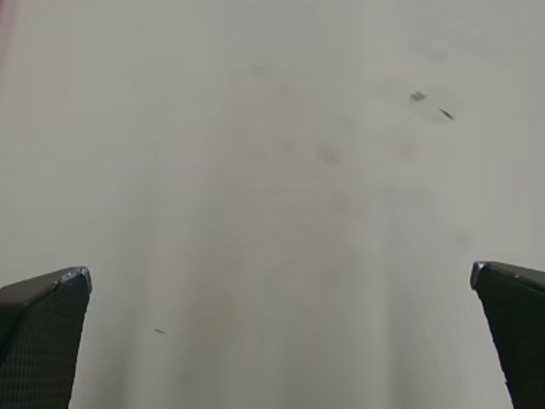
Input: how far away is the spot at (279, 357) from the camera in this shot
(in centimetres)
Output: It's about 15.9 centimetres away.
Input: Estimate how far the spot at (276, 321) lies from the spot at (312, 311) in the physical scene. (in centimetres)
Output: That's roughly 1.1 centimetres.
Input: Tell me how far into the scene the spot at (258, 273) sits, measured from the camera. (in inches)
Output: 6.8 inches, roughly.
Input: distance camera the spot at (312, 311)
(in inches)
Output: 6.6 inches.
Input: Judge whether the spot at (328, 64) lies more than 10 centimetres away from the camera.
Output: yes
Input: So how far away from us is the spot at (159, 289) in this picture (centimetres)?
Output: Roughly 16.6 centimetres.
